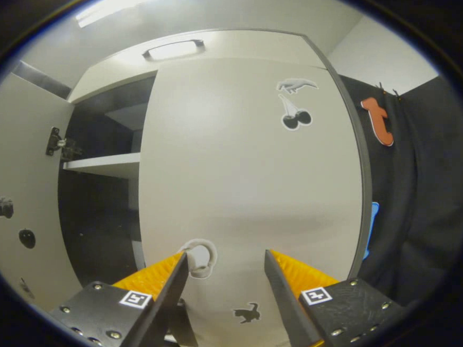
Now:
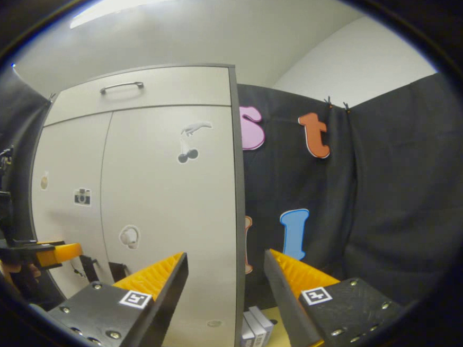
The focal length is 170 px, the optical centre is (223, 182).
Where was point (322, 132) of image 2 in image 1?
[384, 118]
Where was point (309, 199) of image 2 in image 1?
[380, 191]
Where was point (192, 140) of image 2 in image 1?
[297, 99]
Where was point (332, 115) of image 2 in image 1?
[388, 102]
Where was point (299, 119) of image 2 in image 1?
[362, 104]
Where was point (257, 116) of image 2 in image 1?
hidden
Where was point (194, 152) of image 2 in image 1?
[305, 115]
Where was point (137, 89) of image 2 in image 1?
[195, 46]
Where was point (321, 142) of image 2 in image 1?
[385, 128]
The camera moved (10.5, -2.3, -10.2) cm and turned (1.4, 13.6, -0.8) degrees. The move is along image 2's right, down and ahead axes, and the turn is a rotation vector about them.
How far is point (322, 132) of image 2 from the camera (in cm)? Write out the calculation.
In image 1: (384, 118)
Lens distortion: too large to triangulate
Depth ≈ 72.8 cm
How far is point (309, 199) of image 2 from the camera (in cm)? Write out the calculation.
In image 1: (380, 191)
Lens distortion: too large to triangulate
Depth ≈ 69.5 cm
